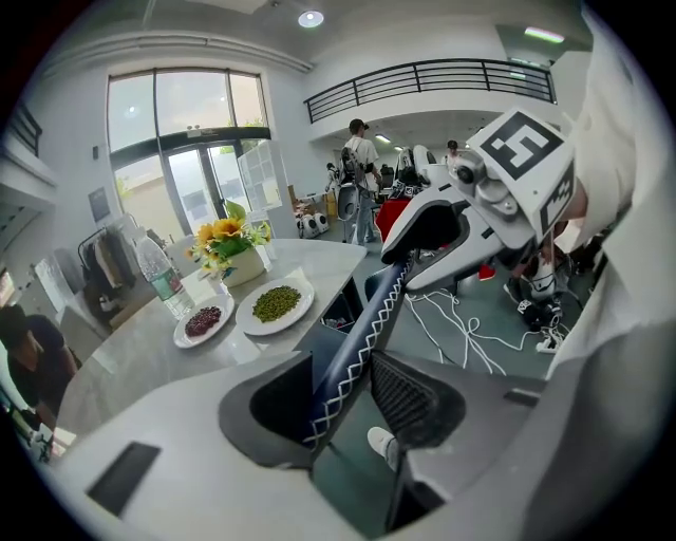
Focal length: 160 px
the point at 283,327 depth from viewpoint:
22.4 cm
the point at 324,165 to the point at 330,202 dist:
136.5 cm
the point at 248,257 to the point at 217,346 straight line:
22.4 cm
